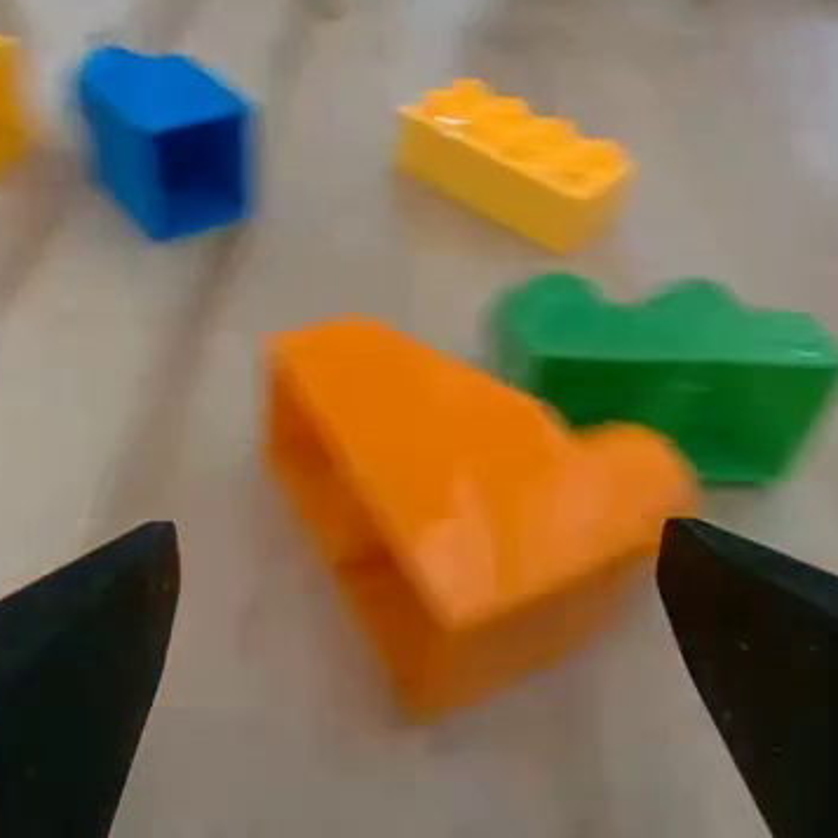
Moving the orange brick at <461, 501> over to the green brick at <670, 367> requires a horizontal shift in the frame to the right.
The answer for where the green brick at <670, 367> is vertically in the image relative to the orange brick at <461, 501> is up.
